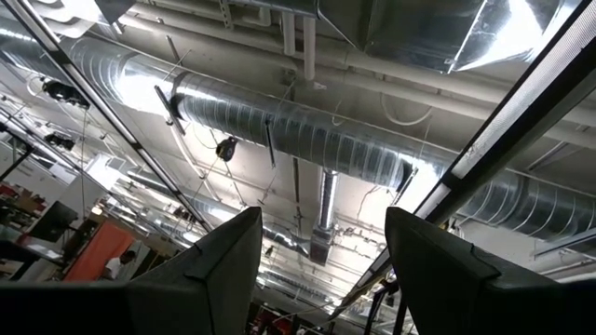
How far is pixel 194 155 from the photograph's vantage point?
14.380ft

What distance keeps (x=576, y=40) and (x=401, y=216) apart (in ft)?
3.873

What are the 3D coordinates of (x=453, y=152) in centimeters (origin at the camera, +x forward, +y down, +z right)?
(218.4, -13.0, 111.5)

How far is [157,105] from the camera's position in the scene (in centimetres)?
299.3

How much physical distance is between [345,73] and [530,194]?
1578 mm

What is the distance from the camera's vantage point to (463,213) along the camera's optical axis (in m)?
2.406

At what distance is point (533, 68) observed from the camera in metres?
1.021

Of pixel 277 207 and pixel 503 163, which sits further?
pixel 277 207

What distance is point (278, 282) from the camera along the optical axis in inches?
225.72

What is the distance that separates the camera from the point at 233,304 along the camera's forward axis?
0.074m

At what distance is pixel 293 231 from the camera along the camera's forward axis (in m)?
5.584

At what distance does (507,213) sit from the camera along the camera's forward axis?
7.159 feet

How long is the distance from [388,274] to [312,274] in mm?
2715

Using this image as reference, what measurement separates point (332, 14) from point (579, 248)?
7.638ft

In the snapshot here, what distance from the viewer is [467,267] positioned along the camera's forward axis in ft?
0.211

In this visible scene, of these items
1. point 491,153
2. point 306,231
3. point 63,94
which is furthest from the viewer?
point 306,231

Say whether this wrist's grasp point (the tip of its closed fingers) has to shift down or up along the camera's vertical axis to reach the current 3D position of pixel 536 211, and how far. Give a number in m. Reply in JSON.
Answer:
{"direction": "down", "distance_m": 0.276}

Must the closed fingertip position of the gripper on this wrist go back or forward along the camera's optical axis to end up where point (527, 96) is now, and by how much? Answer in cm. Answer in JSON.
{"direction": "forward", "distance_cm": 96.9}

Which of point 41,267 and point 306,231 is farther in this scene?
point 306,231

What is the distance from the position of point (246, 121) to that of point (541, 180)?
7.667ft

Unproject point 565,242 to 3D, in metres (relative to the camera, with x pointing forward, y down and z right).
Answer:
(2.112, 0.514, 1.884)

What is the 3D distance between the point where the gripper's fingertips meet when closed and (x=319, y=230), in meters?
4.394

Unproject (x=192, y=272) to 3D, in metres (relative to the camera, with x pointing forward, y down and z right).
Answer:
(0.061, 0.021, -0.022)

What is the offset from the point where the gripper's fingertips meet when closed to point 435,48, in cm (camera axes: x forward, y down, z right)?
(120.3, -55.1, 58.4)

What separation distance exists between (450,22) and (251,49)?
1703 millimetres

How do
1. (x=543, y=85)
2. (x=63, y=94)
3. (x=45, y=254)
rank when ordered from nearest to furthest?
1. (x=543, y=85)
2. (x=45, y=254)
3. (x=63, y=94)

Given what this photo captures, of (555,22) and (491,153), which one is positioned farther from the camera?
(491,153)
